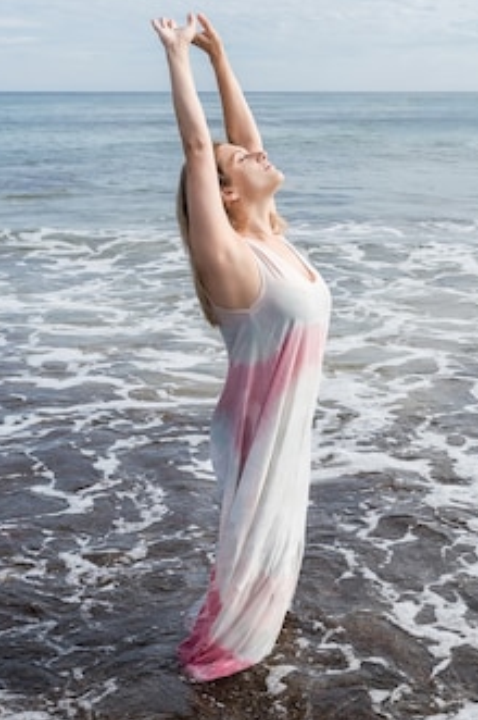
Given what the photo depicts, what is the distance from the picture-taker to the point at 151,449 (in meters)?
8.05

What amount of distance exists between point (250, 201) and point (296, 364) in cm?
70

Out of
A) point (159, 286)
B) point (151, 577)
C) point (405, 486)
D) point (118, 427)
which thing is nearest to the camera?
point (151, 577)

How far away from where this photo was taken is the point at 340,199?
26288mm

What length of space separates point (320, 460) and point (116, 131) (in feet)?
172

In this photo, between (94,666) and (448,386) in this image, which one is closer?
(94,666)

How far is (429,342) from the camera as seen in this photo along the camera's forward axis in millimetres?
11228

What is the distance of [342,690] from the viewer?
4852 millimetres

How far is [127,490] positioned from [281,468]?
8.89ft

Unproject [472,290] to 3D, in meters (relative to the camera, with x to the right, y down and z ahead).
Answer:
(2.93, -0.87, 13.97)

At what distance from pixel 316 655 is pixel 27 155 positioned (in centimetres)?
3815

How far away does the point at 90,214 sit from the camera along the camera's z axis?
23255mm

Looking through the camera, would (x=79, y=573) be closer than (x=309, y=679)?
No

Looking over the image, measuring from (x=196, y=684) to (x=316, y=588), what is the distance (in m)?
1.12

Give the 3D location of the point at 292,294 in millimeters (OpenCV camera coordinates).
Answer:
(213, -261, 4482)

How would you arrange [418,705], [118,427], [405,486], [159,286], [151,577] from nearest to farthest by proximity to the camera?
[418,705] < [151,577] < [405,486] < [118,427] < [159,286]

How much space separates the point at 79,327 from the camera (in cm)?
1216

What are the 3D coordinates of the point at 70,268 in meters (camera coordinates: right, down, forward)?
(-2.42, -1.32, 16.38)

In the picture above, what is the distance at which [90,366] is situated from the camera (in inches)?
409

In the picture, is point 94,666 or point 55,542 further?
point 55,542

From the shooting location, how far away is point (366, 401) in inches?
360

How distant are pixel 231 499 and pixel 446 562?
72.3 inches

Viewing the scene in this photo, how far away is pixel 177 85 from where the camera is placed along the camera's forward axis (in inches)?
170
